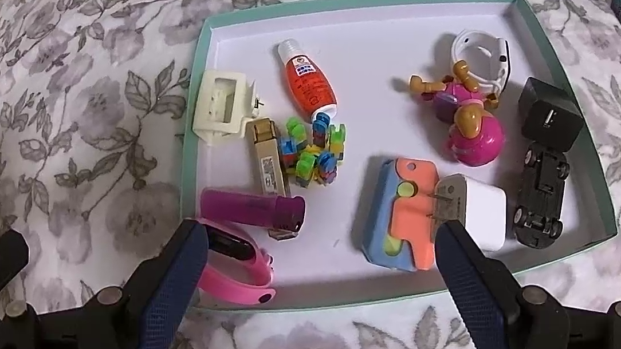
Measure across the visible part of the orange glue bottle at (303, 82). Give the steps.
Physical size ≈ 2.9 cm
Edges: (288, 91), (323, 73)
Apparent size = √((323 - 288)² + (91 - 73)²) = 39 px
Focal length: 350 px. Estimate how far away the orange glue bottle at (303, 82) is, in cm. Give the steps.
Distance from the camera = focal length × physical size / apparent size = 350 × 2.9 / 39 = 26.0 cm
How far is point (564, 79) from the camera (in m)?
0.229
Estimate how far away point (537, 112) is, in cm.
20.3
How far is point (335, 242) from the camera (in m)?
0.218
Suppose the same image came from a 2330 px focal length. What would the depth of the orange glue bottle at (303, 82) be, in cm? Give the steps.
Distance from the camera = focal length × physical size / apparent size = 2330 × 2.9 / 39 = 173.3 cm
